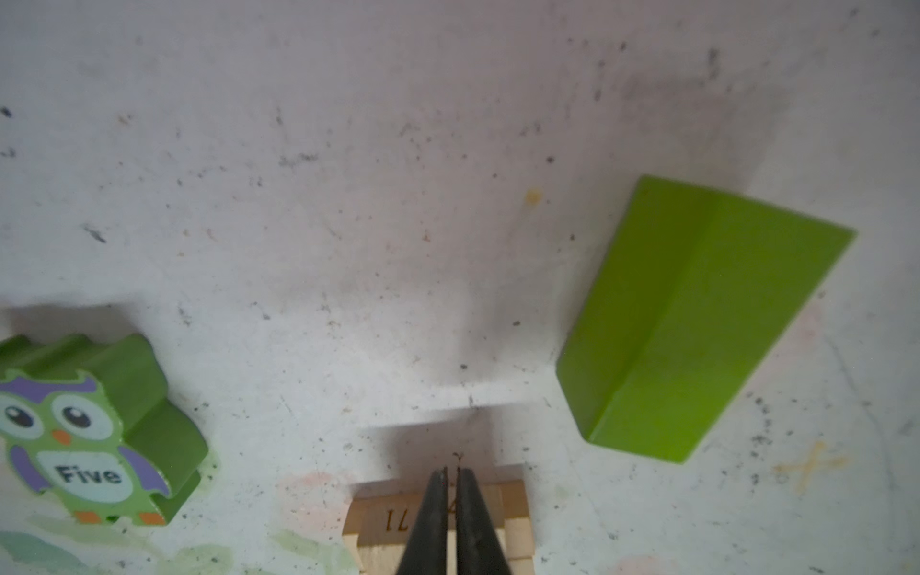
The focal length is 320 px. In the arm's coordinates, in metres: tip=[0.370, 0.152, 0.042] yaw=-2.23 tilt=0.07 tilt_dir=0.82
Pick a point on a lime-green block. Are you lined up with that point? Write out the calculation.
Lime-green block: pixel (717, 262)
Spot straight below the gripper: (452, 414)
Error right in the picture ≈ 0.052 m
Error up in the picture ≈ 0.067 m
Picture right, in the arm's axes = (cos(yaw), sin(yaw)) = (cos(-2.23), sin(-2.23)) = (-0.612, -0.790)
Picture up, in the arm's axes = (-sin(yaw), cos(yaw)) = (0.790, -0.612)
Move = error right × picture right + error up × picture up = 0.052 × (-0.612, -0.790) + 0.067 × (0.790, -0.612) = (0.021, -0.082) m
Goal = tip + move = (0.370, 0.152) + (0.021, -0.082) = (0.391, 0.070) m
Length of the move = √(0.021² + (-0.082)²) = 0.085 m
Lined up (within 0.02 m)? 0.085 ≥ 0.02, so no
